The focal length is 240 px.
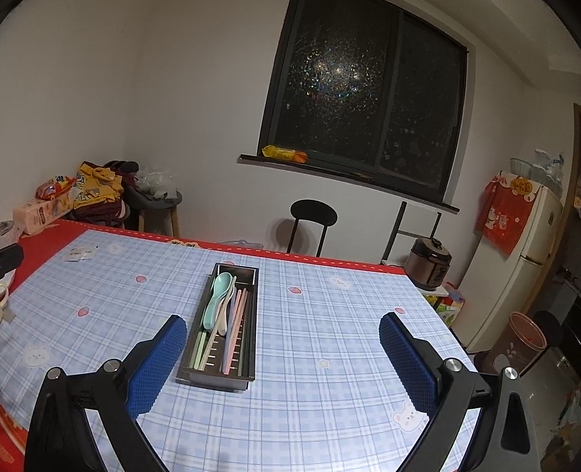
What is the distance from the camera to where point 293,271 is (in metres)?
0.624

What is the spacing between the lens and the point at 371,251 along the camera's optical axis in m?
1.582

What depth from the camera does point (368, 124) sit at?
4.483 ft

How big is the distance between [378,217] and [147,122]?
1.550 m

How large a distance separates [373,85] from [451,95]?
0.702 meters

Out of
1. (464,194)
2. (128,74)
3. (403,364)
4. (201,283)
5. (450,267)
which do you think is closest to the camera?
(403,364)

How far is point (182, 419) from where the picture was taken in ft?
0.699

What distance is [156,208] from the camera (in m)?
1.039

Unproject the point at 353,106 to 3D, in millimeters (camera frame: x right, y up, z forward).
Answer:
(399, 816, 1316)

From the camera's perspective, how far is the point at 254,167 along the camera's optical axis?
1.300m

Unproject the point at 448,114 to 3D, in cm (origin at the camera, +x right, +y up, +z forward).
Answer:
(120.3, 93.3, 134.9)

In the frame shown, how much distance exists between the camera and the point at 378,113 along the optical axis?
134.1 centimetres

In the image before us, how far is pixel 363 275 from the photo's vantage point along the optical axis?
2.204 feet

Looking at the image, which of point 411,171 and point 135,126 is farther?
point 411,171

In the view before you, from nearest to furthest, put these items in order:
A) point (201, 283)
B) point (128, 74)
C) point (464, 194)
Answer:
1. point (201, 283)
2. point (128, 74)
3. point (464, 194)

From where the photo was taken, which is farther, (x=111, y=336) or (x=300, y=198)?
(x=300, y=198)

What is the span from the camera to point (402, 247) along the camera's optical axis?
159.3cm

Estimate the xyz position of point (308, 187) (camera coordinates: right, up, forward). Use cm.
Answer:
(10.4, 28.2, 137.4)

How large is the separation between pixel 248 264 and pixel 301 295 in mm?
166

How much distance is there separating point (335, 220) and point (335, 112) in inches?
27.36

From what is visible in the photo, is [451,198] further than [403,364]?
Yes

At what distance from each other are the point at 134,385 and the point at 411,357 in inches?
3.80

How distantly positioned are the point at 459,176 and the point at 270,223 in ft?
4.677
